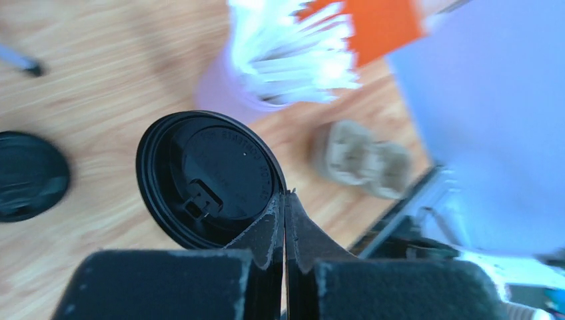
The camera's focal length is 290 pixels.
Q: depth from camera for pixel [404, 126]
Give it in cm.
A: about 70.4 centimeters
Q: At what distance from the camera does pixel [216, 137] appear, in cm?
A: about 15.9 centimeters
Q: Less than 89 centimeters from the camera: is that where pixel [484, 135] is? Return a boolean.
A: true
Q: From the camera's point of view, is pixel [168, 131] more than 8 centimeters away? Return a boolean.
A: true
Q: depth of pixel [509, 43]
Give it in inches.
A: about 21.8 inches
